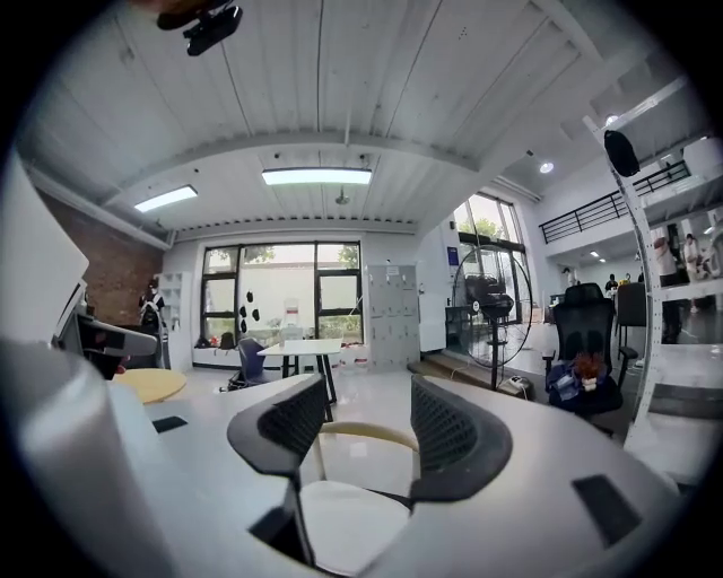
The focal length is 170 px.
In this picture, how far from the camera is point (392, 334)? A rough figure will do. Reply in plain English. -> Along the camera's viewing axis, point (392, 334) is 2.9 meters out.
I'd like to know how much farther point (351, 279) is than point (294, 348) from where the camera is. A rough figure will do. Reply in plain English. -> Behind point (294, 348), at a greater camera distance, sits point (351, 279), by 2.2 meters.
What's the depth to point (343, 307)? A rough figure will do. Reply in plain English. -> The camera's distance to point (343, 307) comes out to 3.6 meters.
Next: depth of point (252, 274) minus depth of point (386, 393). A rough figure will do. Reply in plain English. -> How much farther point (252, 274) is than point (386, 393) from the camera: 1.2 meters.
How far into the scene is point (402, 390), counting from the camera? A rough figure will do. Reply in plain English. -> As far as I can tell, point (402, 390) is 2.1 meters from the camera.
